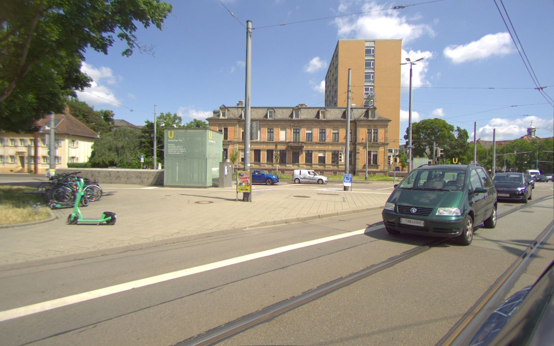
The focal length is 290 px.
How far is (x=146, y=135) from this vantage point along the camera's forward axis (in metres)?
58.3

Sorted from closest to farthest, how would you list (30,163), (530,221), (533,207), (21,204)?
1. (530,221)
2. (21,204)
3. (533,207)
4. (30,163)

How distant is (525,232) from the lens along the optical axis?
286 inches

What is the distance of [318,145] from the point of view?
186 feet

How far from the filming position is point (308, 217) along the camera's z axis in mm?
9037

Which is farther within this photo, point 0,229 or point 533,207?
point 533,207

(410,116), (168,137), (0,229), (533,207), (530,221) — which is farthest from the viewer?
(410,116)

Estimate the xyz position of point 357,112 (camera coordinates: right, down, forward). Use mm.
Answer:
(16919, -11150, 57875)

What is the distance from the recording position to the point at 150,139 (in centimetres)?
5558

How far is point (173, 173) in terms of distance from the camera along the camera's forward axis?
2070 cm

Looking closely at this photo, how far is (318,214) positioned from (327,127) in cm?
4892

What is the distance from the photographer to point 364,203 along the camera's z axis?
12.6 m

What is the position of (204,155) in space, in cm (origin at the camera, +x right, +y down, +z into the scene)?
(-482, -95, 2013)

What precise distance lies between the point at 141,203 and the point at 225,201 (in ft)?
11.0

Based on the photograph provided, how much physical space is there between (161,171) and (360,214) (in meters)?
18.1

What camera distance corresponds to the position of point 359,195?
16043mm

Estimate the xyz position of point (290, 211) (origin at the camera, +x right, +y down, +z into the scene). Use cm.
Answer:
(61, 137, 986)

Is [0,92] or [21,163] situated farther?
[21,163]

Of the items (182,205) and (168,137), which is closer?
(182,205)

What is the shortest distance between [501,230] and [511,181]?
11.2 metres

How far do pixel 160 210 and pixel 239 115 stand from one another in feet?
167

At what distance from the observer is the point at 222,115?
5814cm

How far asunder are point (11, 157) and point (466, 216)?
244ft
